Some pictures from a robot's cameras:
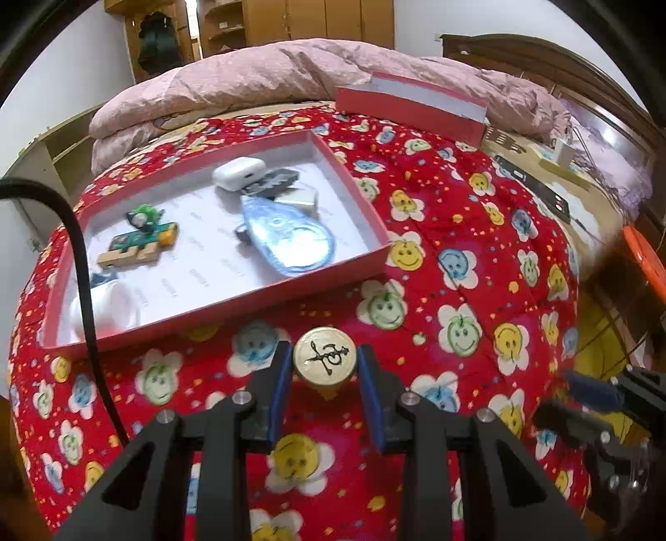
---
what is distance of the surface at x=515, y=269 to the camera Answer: About 15.8 centimetres.
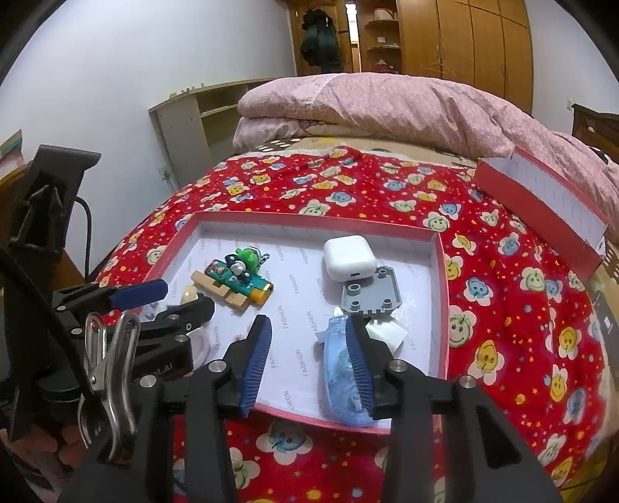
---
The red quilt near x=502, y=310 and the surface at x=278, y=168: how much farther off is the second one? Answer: About 28.5 centimetres.
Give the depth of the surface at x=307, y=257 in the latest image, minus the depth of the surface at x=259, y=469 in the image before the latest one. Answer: 12.9 centimetres.
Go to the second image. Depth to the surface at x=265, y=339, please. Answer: About 10.8 centimetres.
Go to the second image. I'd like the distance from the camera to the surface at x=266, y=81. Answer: About 147.7 centimetres.
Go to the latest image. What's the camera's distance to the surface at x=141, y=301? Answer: About 15.9 centimetres.
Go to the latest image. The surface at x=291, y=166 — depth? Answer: About 45.1 centimetres.
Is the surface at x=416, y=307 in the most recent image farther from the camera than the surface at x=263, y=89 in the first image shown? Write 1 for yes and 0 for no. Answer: 0
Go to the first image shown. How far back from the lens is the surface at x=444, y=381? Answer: About 13.6 centimetres.
